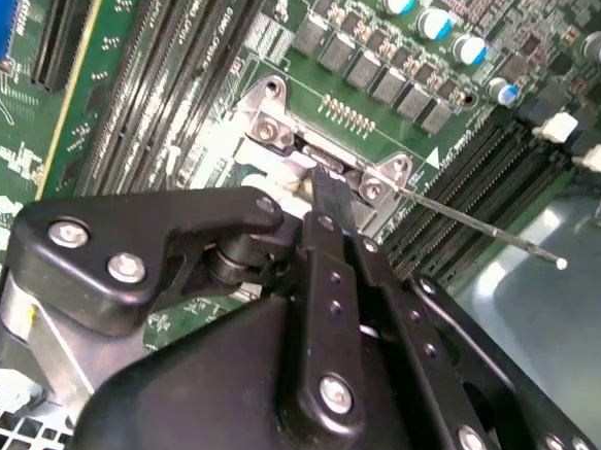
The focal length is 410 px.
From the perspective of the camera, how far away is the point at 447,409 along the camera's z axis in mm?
70

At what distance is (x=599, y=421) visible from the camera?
0.122 meters

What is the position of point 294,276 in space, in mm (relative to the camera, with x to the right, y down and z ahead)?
(-2, 12, 98)

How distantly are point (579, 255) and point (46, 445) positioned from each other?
0.297 m

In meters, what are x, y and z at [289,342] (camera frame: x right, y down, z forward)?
(-0.002, 0.022, 0.075)

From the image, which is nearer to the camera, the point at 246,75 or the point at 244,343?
the point at 244,343

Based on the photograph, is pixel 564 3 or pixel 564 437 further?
pixel 564 3

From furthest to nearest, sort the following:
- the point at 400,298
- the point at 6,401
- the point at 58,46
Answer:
the point at 6,401, the point at 58,46, the point at 400,298

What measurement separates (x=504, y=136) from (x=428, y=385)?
11.2 cm

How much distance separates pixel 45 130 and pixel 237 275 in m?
0.100

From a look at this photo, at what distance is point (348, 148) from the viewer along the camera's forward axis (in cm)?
15.4

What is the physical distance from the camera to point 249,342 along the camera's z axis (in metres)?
0.073

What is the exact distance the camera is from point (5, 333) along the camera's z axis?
2.89 inches

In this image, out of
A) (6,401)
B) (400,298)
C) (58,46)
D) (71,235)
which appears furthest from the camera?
(6,401)

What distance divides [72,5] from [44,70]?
2.3cm

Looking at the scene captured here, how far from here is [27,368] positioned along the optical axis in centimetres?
7.6

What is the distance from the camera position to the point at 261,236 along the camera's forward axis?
10.8 cm

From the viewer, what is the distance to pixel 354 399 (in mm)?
63

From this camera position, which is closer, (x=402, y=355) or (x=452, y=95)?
(x=402, y=355)

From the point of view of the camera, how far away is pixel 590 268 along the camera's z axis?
146mm

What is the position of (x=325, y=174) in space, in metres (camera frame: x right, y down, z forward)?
(0.009, -0.018, 0.150)

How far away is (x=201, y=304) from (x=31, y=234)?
0.439 feet

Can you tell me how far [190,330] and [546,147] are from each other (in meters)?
0.171
